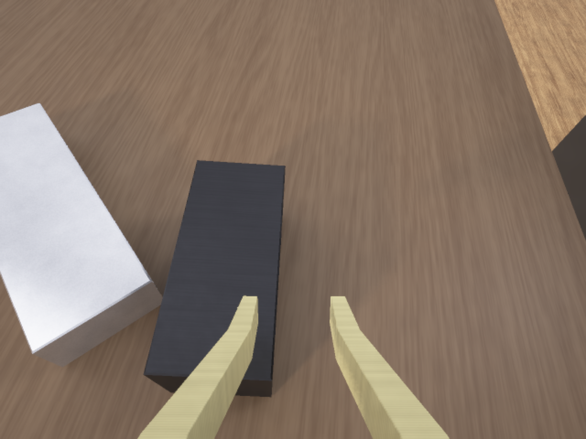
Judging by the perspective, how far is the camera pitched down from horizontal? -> 56 deg.
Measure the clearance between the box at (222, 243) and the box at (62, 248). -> 1.4 centimetres.
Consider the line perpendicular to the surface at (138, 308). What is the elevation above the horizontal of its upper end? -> 0 deg.
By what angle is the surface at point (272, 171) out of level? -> 0 deg.
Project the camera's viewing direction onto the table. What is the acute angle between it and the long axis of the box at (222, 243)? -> 3 deg.
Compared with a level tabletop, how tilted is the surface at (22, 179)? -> 0 deg.
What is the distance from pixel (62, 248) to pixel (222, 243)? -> 9.2 centimetres.
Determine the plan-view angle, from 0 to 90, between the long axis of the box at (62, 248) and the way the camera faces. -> 44 deg.
